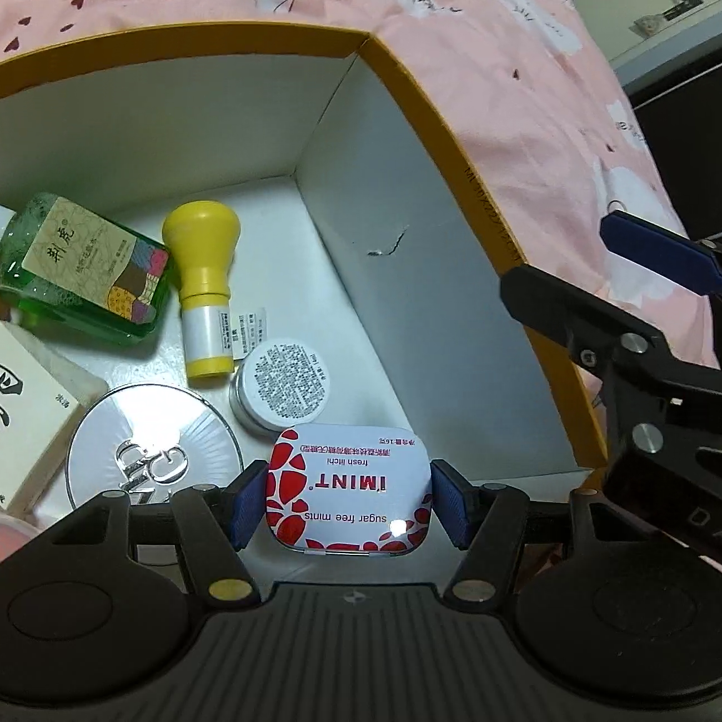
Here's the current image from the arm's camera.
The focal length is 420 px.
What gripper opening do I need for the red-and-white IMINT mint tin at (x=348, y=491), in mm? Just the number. 55
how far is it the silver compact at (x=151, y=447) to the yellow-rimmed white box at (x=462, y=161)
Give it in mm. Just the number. 164
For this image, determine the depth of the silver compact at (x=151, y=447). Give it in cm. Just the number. 14.7
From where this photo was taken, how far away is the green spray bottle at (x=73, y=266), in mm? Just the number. 135
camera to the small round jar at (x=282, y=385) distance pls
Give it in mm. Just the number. 174
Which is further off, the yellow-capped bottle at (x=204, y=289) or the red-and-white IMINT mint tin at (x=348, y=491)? yellow-capped bottle
